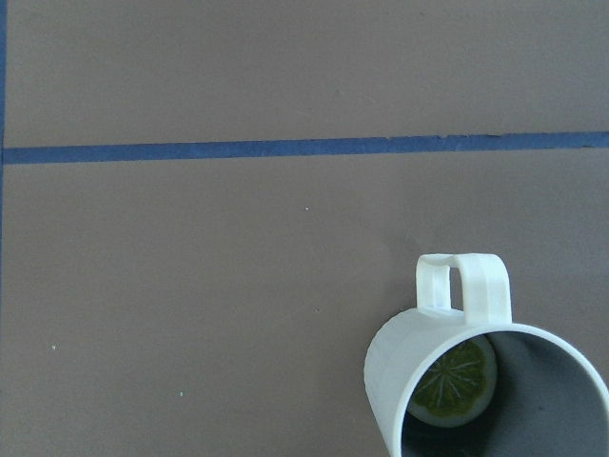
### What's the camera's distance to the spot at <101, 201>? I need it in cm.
about 26.4 centimeters

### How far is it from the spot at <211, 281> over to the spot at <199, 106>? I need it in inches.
about 4.2 inches

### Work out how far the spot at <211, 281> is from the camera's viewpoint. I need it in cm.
about 26.1 centimeters

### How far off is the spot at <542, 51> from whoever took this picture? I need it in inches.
about 10.7 inches

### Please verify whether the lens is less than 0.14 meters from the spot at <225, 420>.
no

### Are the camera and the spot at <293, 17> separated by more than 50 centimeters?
no

